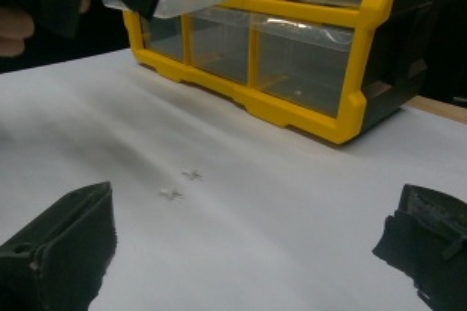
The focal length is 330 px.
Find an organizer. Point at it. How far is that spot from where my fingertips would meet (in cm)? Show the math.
Where the fingertips would meet: at (245, 200), depth ~ 11.2 cm
Organizer: at (314, 61), depth ~ 30.4 cm
Ahead = object depth - fingertip depth = 30.4 - 11.2 = 19.2 cm
Right of the fingertips ~ 8.0 cm
Down from the fingertips ~ -11.8 cm
Straight-line distance = sqrt(ahead**2 + right**2 + down**2) = sqrt(19.2**2 + 8.0**2 + (-11.8)**2) = 23.9 cm
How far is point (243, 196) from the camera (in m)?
0.27
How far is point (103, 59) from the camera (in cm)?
57.1
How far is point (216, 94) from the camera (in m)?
0.43
